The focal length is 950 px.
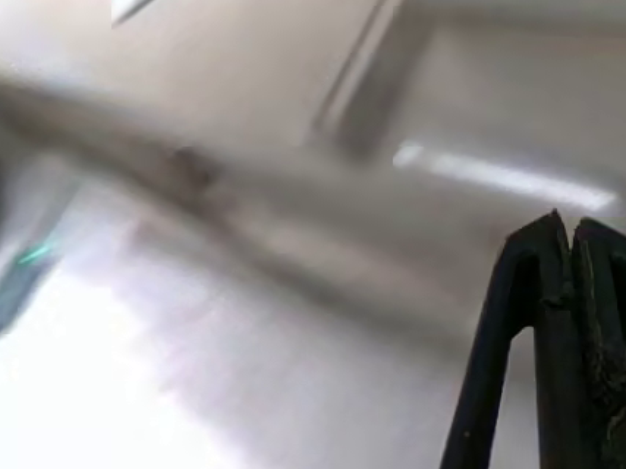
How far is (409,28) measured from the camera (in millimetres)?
619

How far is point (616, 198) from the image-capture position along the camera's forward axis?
18.89 inches

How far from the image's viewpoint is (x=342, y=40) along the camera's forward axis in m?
0.69

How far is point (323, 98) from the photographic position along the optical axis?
2.231 feet

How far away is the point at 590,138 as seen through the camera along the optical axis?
0.51 m

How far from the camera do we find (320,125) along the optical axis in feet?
2.19

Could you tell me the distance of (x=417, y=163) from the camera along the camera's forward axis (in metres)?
0.59

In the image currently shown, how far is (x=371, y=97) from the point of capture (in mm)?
616

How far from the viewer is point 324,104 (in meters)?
0.68
